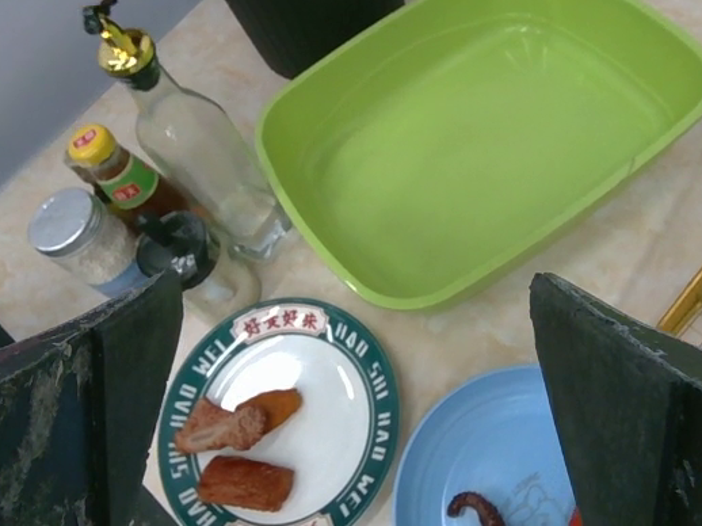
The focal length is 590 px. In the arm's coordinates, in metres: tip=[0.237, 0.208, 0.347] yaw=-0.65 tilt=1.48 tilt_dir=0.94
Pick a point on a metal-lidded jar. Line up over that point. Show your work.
Metal-lidded jar: at (76, 233)
Spot straight below the gripper: (466, 493)
Gap right in the image ≈ -0.264 m
Gap up in the image ≈ 0.166 m
Image right, in the arm's axes = (cos(yaw), sin(yaw)) = (cos(-0.65), sin(-0.65)) = (0.796, -0.605)
Image up, in the arm's axes = (-sin(yaw), cos(yaw)) = (0.605, 0.796)
Move = gap right * image right + gap up * image up = -0.264 * (0.796, -0.605) + 0.166 * (0.605, 0.796) = (-0.110, 0.292) m
New position = tip + move = (0.237, 0.208) + (-0.110, 0.292) = (0.127, 0.500) m
Distance to move = sqrt((-0.110)^2 + 0.292^2) = 0.312 m
Lined up already (within 0.02 m)? 0.312 >= 0.02, so no
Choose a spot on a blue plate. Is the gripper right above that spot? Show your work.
Blue plate: at (483, 448)
Spot straight below the gripper: (466, 493)
Gap right in the image ≈ 0.014 m
Gap up in the image ≈ 0.031 m
Image right, in the arm's axes = (cos(yaw), sin(yaw)) = (cos(-0.65), sin(-0.65)) = (0.796, -0.605)
Image up, in the arm's axes = (-sin(yaw), cos(yaw)) = (0.605, 0.796)
Move = gap right * image right + gap up * image up = 0.014 * (0.796, -0.605) + 0.031 * (0.605, 0.796) = (0.030, 0.016) m
New position = tip + move = (0.237, 0.208) + (0.030, 0.016) = (0.267, 0.224) m
Distance to move = sqrt(0.030^2 + 0.016^2) = 0.034 m
Lined up (within 0.02 m)? 0.034 >= 0.02, so no
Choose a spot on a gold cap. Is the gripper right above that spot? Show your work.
Gold cap: at (92, 140)
Spot straight below the gripper: (466, 493)
Gap right in the image ≈ -0.236 m
Gap up in the image ≈ 0.216 m
Image right, in the arm's axes = (cos(yaw), sin(yaw)) = (cos(-0.65), sin(-0.65)) = (0.796, -0.605)
Image up, in the arm's axes = (-sin(yaw), cos(yaw)) = (0.605, 0.796)
Move = gap right * image right + gap up * image up = -0.236 * (0.796, -0.605) + 0.216 * (0.605, 0.796) = (-0.057, 0.315) m
New position = tip + move = (0.237, 0.208) + (-0.057, 0.315) = (0.180, 0.523) m
Distance to move = sqrt((-0.057)^2 + 0.315^2) = 0.320 m
Lined up (within 0.02 m)? 0.320 >= 0.02, so no
